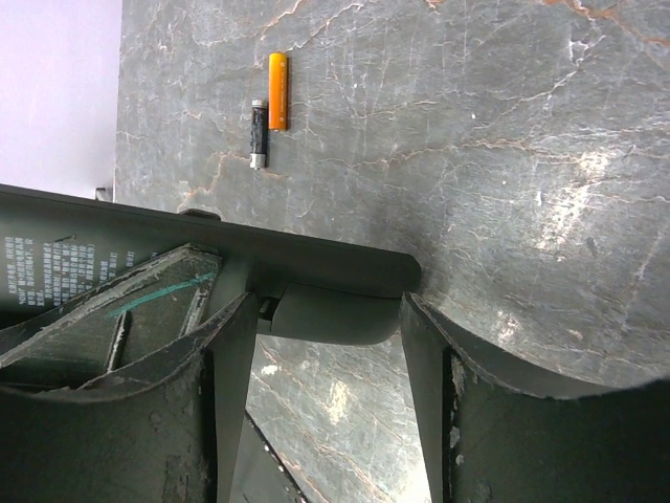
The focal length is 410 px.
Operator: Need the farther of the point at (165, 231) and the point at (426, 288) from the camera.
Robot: the point at (426, 288)
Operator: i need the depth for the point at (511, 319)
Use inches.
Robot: 6.1 inches
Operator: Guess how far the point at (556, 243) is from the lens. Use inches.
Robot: 5.5 inches
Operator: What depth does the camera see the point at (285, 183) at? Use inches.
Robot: 10.0 inches
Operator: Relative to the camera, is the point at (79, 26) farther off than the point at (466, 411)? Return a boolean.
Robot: true
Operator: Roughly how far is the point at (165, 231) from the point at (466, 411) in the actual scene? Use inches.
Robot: 4.1 inches
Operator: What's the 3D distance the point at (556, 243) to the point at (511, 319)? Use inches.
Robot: 1.3 inches
